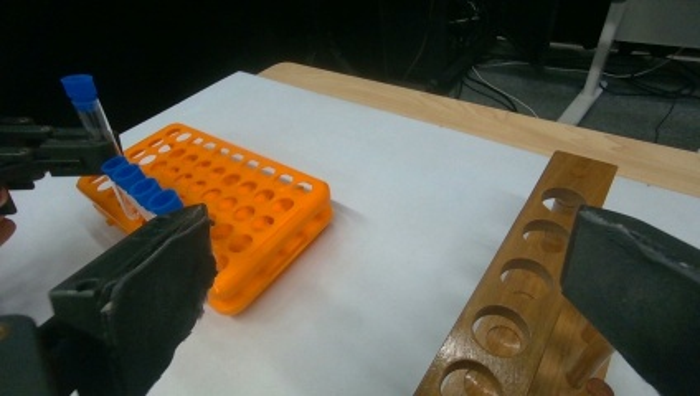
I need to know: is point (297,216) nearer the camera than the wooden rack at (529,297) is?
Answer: no
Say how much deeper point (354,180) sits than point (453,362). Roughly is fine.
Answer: 23 centimetres
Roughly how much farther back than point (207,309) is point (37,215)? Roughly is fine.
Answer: 12 centimetres
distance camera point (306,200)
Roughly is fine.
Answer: 28 centimetres
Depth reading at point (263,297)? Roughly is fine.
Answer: 28 centimetres
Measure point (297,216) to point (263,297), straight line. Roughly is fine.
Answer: 7 centimetres
